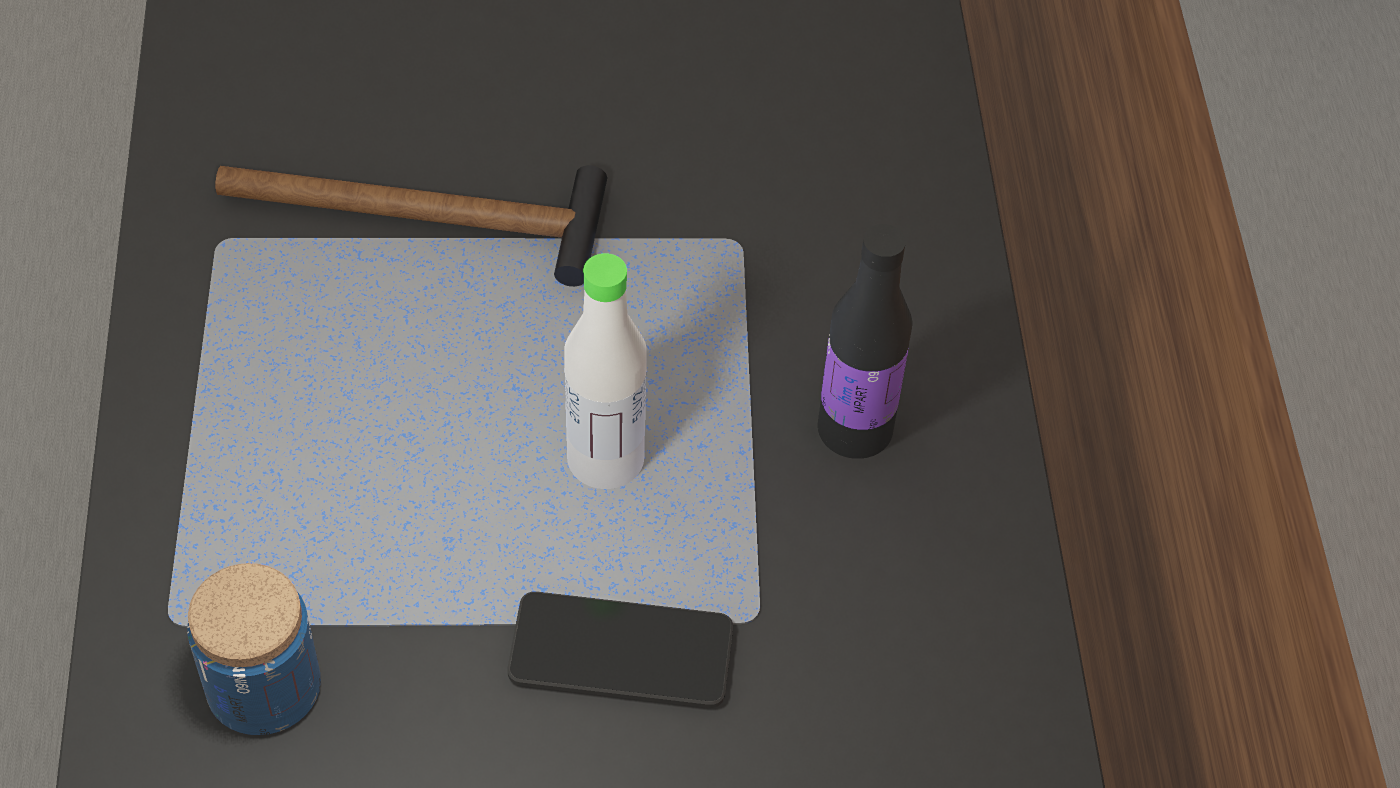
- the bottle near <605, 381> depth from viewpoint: 5.3 feet.
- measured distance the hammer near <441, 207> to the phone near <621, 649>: 1.4 feet.
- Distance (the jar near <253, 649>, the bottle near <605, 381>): 1.0 feet.
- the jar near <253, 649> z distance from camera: 4.9 feet.
